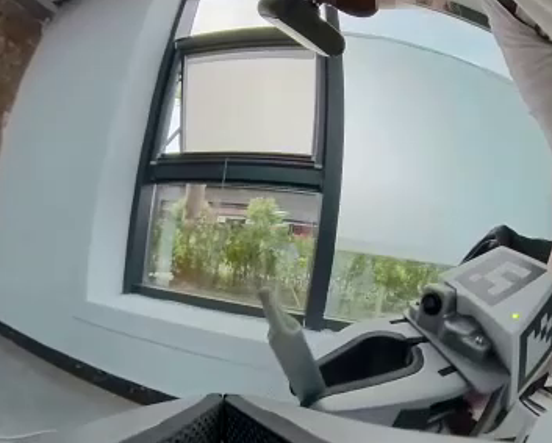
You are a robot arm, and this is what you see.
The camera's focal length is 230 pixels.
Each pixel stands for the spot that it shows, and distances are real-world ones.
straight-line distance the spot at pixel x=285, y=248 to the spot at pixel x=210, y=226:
39.0cm
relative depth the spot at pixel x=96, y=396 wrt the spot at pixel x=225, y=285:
-51.6cm
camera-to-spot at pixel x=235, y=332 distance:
73.0cm
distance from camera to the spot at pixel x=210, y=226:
116.4cm
